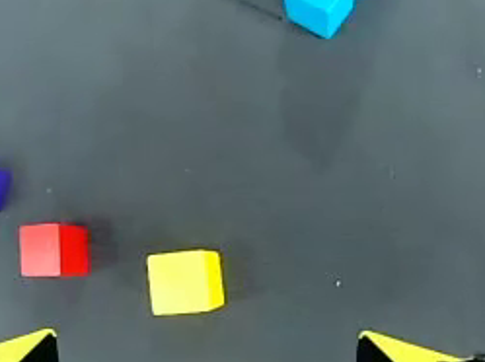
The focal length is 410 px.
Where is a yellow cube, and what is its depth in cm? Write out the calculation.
Location: (187, 281)
Opposite edges: (182, 251), (188, 313)
Apparent size = √((188 - 182)² + (313 - 251)²) = 62 px
Physical size ≈ 3.0 cm
Distance = focal length × physical size / apparent size = 410 × 3.0 / 62 = 19.8 cm
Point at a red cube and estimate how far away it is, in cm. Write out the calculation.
Location: (53, 248)
Opposite edges: (54, 224), (54, 275)
Apparent size = 275 - 224 = 51 px
Physical size ≈ 2.9 cm
Distance = focal length × physical size / apparent size = 410 × 2.9 / 51 = 23.3 cm
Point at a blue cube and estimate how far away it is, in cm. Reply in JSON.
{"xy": [316, 4], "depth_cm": 20.2}
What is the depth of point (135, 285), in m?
0.23
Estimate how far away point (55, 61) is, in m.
0.28
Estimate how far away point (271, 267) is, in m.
0.21
